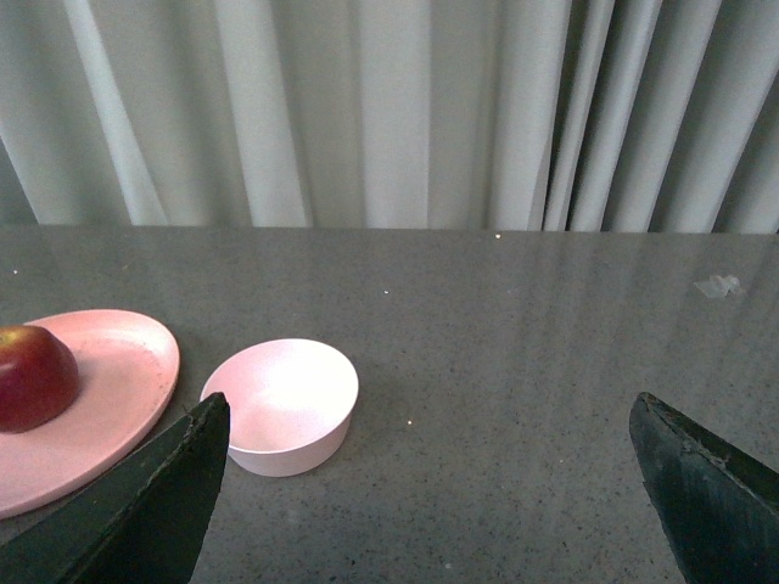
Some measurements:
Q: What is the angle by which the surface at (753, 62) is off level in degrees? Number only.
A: 84
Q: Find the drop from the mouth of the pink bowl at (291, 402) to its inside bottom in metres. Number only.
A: 0.039
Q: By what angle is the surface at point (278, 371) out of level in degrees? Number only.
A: 69
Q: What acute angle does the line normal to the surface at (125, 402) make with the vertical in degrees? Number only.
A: 1
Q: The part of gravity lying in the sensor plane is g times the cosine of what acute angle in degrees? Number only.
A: 31
